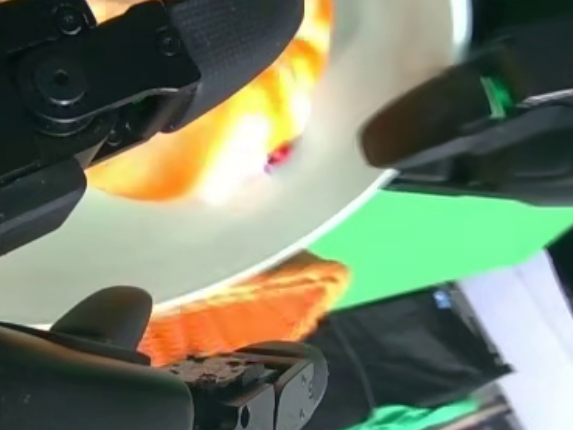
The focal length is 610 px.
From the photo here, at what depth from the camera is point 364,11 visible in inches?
8.58

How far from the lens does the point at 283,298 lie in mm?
410

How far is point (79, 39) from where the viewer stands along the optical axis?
0.08 metres

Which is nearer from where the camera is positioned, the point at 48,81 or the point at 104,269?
the point at 48,81

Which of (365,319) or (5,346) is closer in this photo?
(5,346)

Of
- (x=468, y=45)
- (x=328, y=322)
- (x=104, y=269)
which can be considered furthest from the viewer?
(x=328, y=322)

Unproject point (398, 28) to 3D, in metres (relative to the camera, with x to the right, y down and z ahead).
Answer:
(0.037, -0.063, 0.212)

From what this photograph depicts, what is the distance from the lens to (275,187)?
11.12 inches

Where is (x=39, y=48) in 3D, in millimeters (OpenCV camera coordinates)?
(-33, -23, 79)

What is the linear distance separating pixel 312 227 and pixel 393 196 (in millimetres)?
261

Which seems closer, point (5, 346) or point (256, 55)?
point (5, 346)

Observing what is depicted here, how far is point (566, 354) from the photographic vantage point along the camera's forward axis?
225.6 centimetres

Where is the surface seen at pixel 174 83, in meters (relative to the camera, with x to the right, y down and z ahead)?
(-0.017, -0.020, 0.090)

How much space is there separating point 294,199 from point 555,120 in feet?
0.39

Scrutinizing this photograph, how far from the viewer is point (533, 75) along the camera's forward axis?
0.18 meters

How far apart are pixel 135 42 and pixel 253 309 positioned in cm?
36.7

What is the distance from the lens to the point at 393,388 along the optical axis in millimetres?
1053

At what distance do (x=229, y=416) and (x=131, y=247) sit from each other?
0.17 metres

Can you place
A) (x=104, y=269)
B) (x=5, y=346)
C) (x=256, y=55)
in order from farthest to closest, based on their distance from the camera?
(x=104, y=269)
(x=256, y=55)
(x=5, y=346)

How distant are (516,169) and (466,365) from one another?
975mm

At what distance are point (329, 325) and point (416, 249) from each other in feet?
1.52

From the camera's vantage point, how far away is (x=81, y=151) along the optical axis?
81 mm

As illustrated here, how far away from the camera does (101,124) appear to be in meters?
0.08
